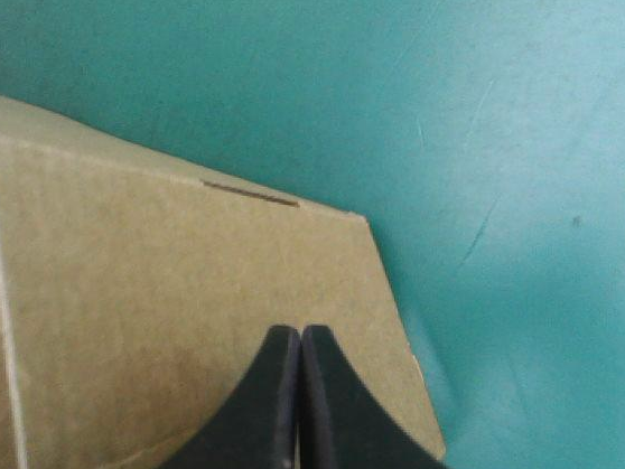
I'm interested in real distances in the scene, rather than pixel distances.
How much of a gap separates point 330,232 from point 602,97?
0.397 feet

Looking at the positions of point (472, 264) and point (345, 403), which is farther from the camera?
point (472, 264)

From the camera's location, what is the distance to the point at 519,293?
23.7 centimetres

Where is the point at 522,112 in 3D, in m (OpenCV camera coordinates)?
(0.088, -0.052, 0.237)

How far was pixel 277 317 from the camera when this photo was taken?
0.525ft

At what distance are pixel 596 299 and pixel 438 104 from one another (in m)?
0.104

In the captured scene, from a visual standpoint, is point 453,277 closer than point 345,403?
No

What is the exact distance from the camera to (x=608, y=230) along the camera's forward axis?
224mm

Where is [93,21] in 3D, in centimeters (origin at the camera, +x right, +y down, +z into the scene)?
(-13.4, -13.0, 33.3)

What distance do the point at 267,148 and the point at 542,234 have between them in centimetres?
13.7

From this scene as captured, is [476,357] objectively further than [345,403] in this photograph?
Yes

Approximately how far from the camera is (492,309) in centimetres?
24.1

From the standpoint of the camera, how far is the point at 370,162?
0.264 meters

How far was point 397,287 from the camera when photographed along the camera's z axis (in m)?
0.258

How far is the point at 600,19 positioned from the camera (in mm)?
226

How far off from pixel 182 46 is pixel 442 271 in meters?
0.188

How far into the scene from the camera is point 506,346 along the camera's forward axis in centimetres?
23.9

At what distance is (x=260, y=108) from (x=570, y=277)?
0.166m

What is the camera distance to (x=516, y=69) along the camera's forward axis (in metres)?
0.238

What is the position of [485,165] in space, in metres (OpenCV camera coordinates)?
(0.075, -0.030, 0.243)

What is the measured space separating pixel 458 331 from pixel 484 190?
6.3 centimetres
